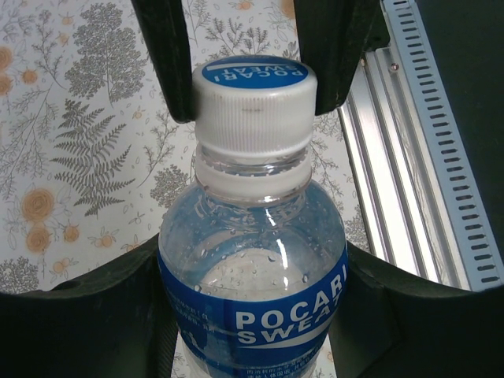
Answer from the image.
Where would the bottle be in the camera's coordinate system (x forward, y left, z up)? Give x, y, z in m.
(0.081, -0.002, -0.018)
